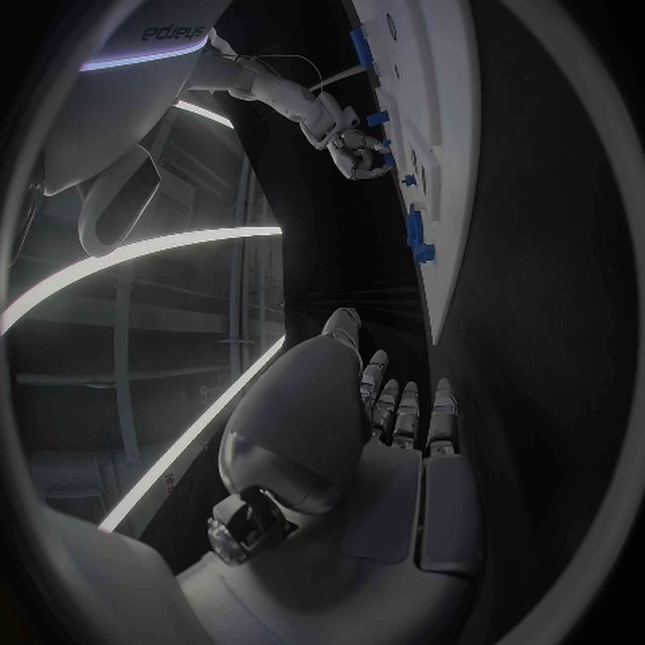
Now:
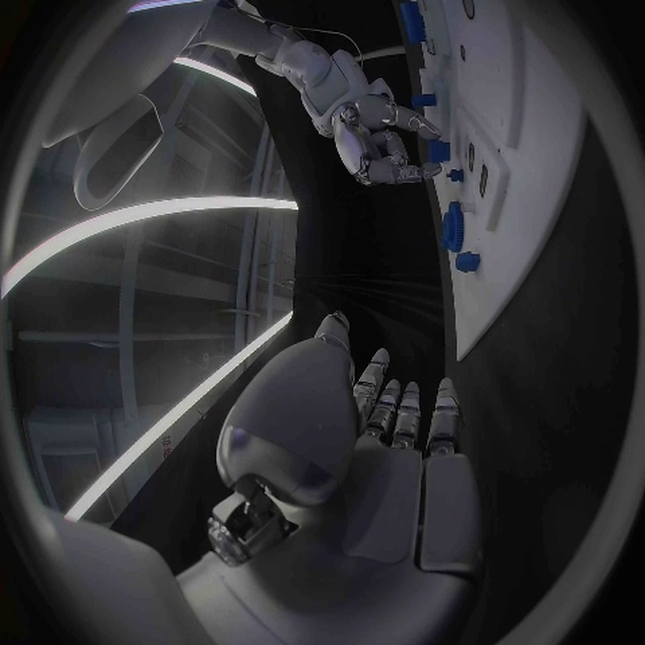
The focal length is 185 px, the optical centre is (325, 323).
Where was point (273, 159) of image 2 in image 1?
[255, 188]
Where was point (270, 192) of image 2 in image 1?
[255, 221]
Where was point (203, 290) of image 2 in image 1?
[196, 324]
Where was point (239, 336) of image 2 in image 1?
[235, 365]
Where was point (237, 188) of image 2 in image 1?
[222, 220]
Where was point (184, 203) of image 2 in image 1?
[172, 239]
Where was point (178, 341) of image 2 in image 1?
[174, 377]
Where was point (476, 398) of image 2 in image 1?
[450, 373]
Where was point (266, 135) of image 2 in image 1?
[247, 165]
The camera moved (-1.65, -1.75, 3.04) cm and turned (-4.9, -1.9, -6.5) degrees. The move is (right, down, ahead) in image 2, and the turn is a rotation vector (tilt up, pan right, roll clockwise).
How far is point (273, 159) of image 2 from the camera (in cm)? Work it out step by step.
Match in image 1: (255, 188)
Lens distortion: too large to triangulate
Depth ≈ 231.2 cm
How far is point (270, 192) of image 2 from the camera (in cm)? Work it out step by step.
Match in image 1: (255, 221)
Lens distortion: too large to triangulate
Depth ≈ 233.7 cm
